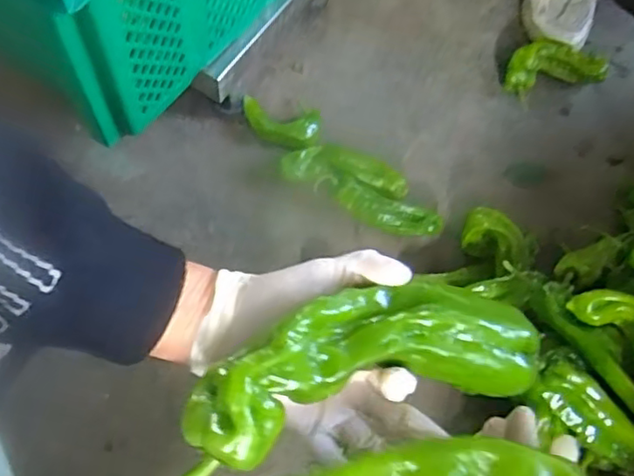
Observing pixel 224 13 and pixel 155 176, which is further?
pixel 155 176

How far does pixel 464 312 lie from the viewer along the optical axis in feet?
1.16

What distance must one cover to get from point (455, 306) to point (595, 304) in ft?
0.86

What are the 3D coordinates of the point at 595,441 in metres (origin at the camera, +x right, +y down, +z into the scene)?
(0.231, 0.169, 0.537)

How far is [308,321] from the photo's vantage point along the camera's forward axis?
33.3 cm

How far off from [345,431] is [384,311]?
0.09 metres

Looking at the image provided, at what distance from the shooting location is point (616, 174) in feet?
2.81

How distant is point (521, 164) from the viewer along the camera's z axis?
33.80 inches

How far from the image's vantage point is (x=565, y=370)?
52.5 centimetres

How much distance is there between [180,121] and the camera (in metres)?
0.84

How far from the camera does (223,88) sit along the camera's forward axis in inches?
30.08

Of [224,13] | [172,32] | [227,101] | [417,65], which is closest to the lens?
[172,32]

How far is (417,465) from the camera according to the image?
33.9 centimetres

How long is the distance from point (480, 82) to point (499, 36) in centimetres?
10.1

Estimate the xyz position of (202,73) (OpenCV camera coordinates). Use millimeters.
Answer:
(-135, -193, 743)

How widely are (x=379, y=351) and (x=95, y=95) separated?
1.343 feet

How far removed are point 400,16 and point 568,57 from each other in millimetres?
254

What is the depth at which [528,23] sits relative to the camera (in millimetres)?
964

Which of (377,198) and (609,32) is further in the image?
(609,32)

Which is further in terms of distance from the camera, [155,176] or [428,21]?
[428,21]

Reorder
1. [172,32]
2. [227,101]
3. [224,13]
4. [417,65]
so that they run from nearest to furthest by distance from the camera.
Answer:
[172,32] < [224,13] < [227,101] < [417,65]

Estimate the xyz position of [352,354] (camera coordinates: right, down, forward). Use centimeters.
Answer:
(1.9, 6.1, 33.8)

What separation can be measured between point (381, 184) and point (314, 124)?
12.0 centimetres
